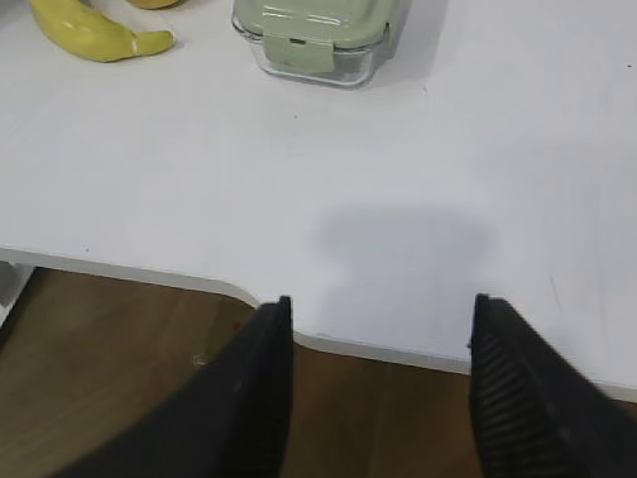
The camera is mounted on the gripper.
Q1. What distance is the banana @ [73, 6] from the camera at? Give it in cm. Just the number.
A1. 42.2

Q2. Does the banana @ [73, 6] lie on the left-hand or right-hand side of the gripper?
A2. left

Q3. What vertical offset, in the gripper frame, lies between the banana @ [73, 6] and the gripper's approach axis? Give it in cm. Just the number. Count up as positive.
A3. +2.4

